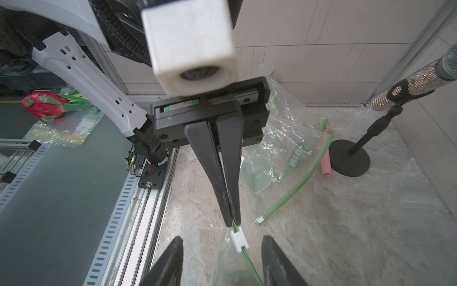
Taken left-right from the claw, the green zip strip near (269, 212) is located 0.11 m to the right.
Measured along the approach axis, the fingertips are short of the green zip strip near (269, 212) by 0.23 m.
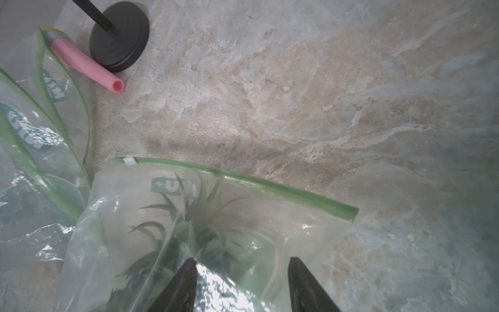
Taken left-right from the claw, the pink tube is located 0.28 m to the left.
Measured along the approach axis, the fingertips are short of the pink tube by 0.27 m.
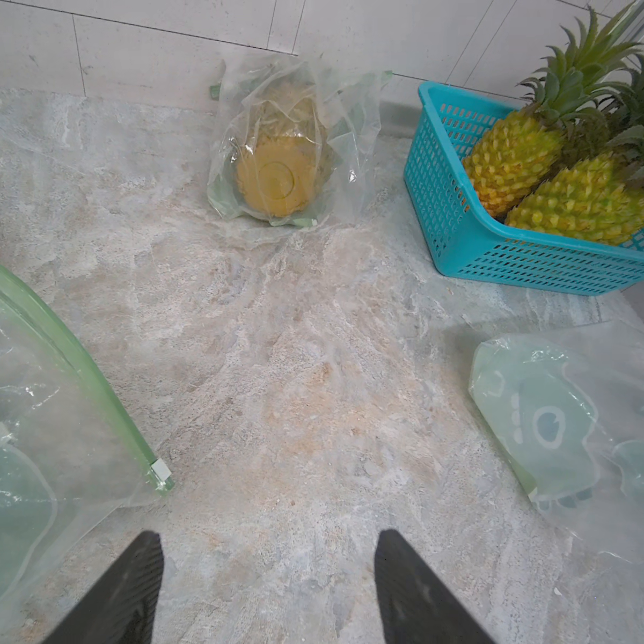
Taken left-right from the claw, the teal basket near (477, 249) is located 0.23 m to the right.
Measured along the approach axis, the fingertips are short of the separate bagged pineapple near (298, 112) by 0.32 m.
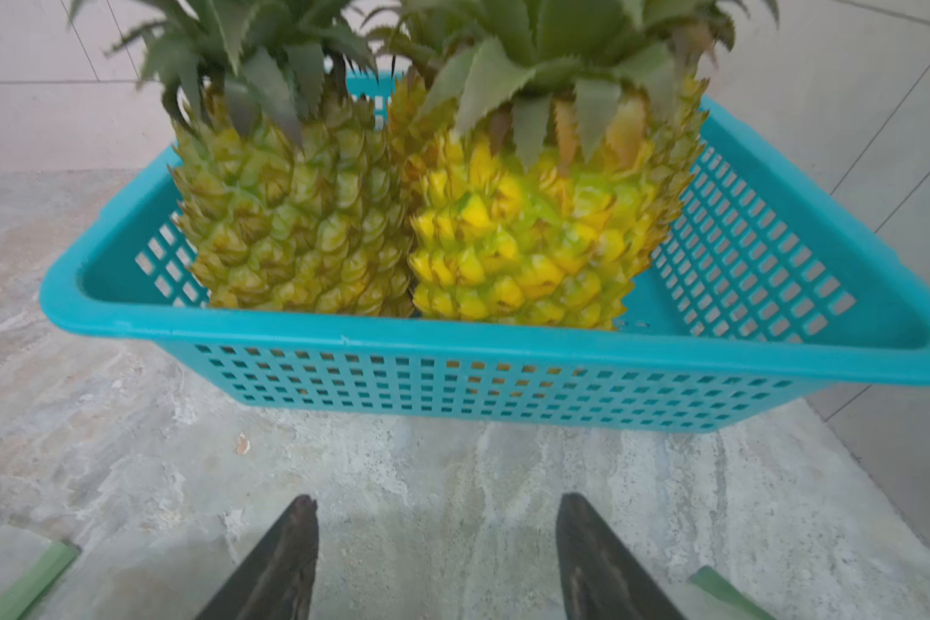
Taken left-right from the claw, the pineapple near (292, 220) is located 0.06 m to the left.
Measured along the approach axis, the fingertips are short of the teal basket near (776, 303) by 0.13 m.
